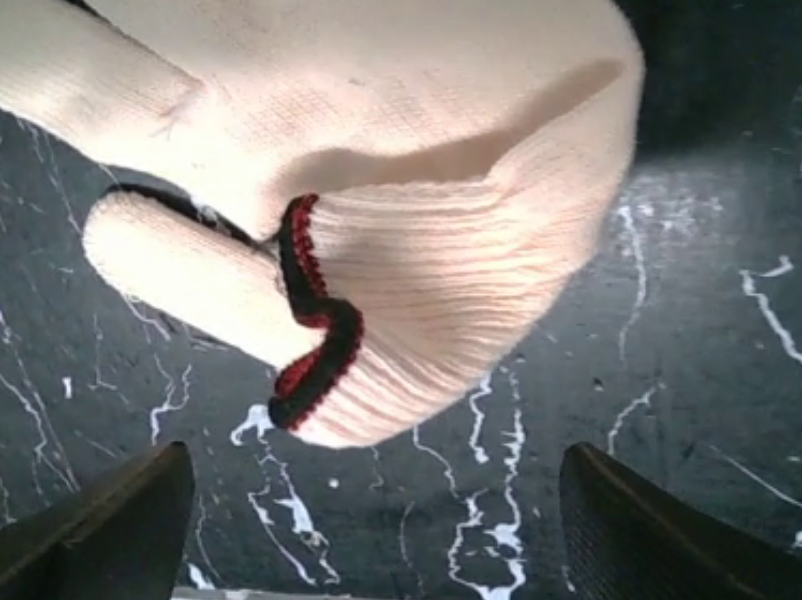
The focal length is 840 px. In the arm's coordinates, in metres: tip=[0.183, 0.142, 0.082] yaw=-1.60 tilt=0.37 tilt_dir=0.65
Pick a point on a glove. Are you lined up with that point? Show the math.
Glove: pixel (357, 48)
Spot straight below the gripper: (411, 374)
Offset right in the picture ≈ -0.021 m
Offset up in the picture ≈ 0.054 m
Picture right, in the arm's axes = (cos(yaw), sin(yaw)) = (cos(-1.60), sin(-1.60)) = (-0.029, -1.000)
Picture up, in the arm's axes = (-sin(yaw), cos(yaw)) = (1.000, -0.029)
Move = offset right × picture right + offset up × picture up = -0.021 × (-0.029, -1.000) + 0.054 × (1.000, -0.029) = (0.055, 0.019) m
Target = tip + move = (0.183, 0.142) + (0.055, 0.019) = (0.238, 0.161) m
Length of the move = √(0.055² + 0.019²) = 0.058 m
Lined up (within 0.02 m)? 0.058 ≥ 0.02, so no
